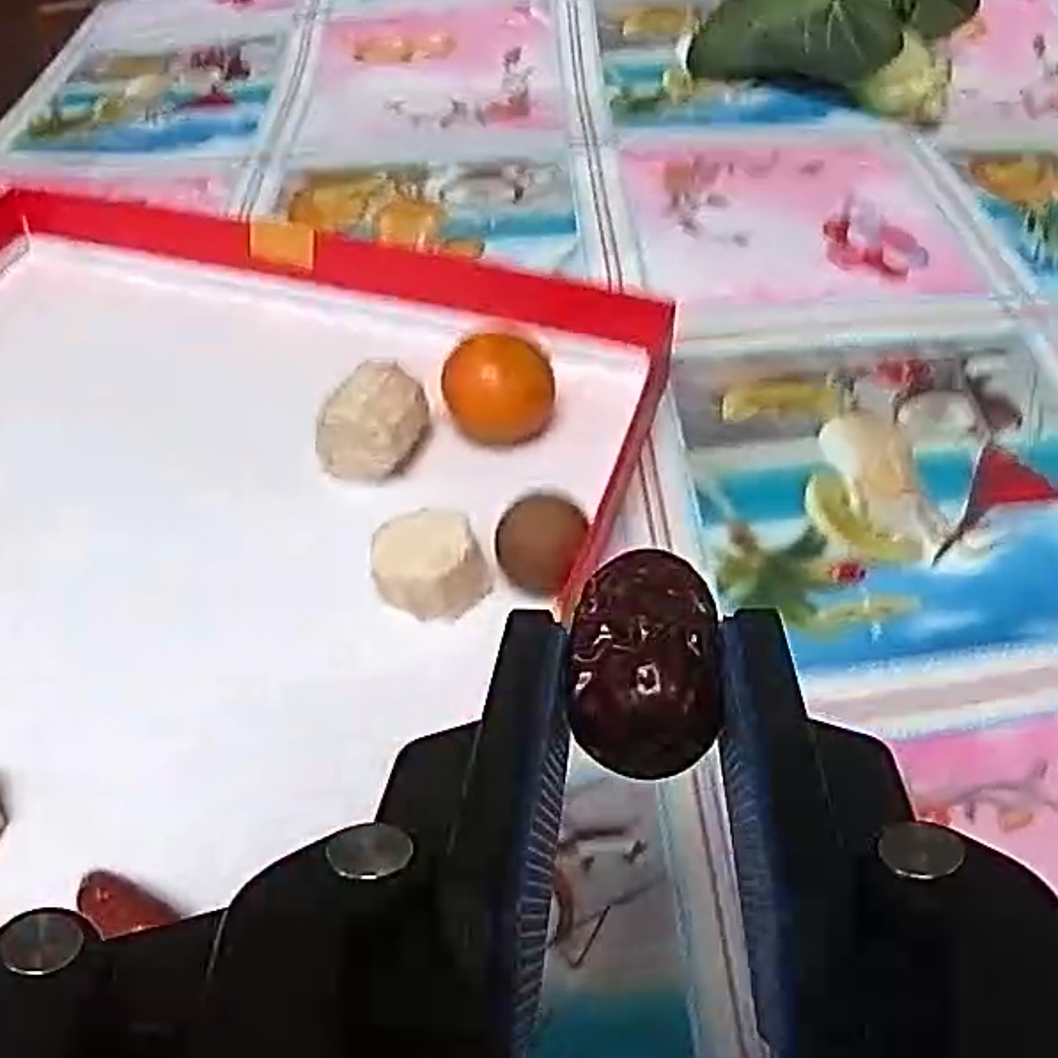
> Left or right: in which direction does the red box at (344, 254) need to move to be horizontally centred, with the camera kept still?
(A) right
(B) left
A
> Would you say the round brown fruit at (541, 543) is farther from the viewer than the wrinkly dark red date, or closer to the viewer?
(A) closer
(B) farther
B
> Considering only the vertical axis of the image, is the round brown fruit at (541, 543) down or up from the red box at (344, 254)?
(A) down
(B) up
A
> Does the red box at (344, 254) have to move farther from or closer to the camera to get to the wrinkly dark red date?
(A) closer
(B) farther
A
